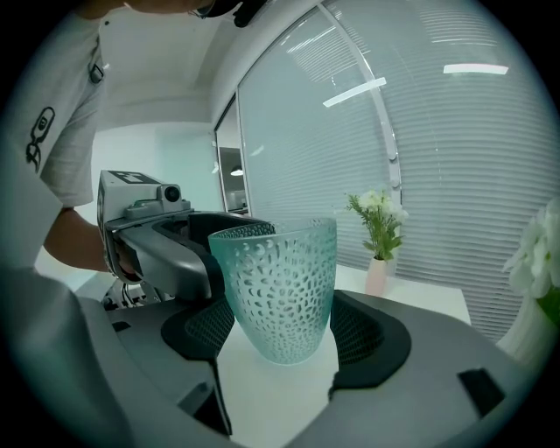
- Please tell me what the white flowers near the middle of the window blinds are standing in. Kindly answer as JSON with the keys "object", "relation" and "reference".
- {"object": "white flowers", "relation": "in", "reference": "pink vase"}
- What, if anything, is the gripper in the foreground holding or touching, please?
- Its jaws are around a translucent teal cup with a dotted pattern.
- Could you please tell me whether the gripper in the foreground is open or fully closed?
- Open, at least partly
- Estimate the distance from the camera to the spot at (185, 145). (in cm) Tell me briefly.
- Roughly 147 centimetres from the viewpoint.
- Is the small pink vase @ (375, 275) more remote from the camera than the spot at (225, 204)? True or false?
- false
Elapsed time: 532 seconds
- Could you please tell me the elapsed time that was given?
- 532 seconds
